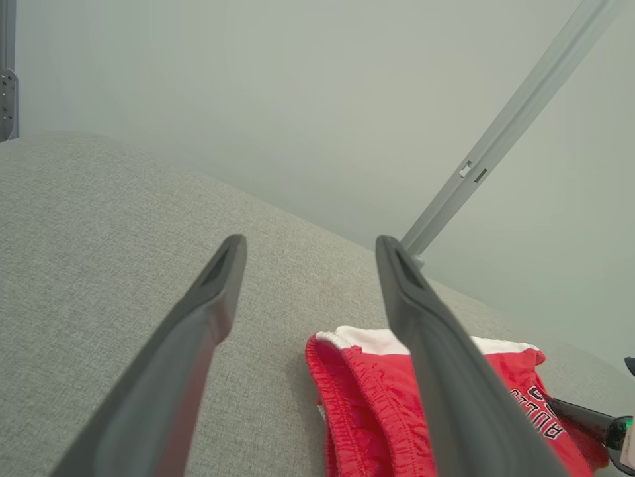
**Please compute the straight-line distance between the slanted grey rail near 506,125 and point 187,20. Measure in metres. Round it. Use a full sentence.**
The distance of the slanted grey rail near 506,125 from point 187,20 is about 0.66 metres.

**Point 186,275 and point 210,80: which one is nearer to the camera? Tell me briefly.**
Depth-wise, of point 186,275 and point 210,80, the nearer is point 186,275.

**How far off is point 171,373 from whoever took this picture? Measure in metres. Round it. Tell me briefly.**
Looking through the camera, point 171,373 is about 0.06 metres away.

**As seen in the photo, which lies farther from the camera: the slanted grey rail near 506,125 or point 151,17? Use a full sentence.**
Of the slanted grey rail near 506,125 and point 151,17, the one farther from the camera is the slanted grey rail near 506,125.

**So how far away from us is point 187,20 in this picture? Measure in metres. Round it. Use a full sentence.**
The estimated depth of point 187,20 from the camera is 0.58 metres.

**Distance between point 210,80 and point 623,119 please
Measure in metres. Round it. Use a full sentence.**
The actual distance between point 210,80 and point 623,119 is close to 0.84 metres.

